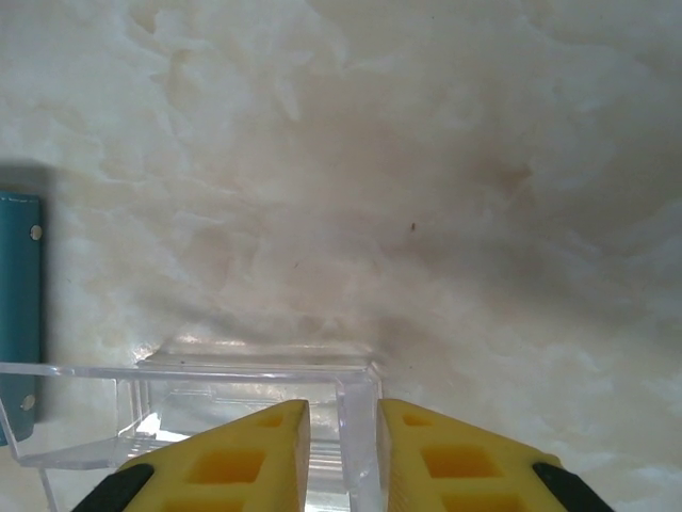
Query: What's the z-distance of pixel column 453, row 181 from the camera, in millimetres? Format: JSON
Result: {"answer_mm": 149}
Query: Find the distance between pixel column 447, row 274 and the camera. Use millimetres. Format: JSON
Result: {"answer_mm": 152}
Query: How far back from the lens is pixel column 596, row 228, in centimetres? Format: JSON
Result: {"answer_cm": 14.2}
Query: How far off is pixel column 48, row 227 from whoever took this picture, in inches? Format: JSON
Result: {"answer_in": 7.2}
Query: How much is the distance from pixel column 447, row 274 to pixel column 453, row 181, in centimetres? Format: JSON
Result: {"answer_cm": 3.3}
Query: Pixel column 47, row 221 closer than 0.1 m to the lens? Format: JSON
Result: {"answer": false}
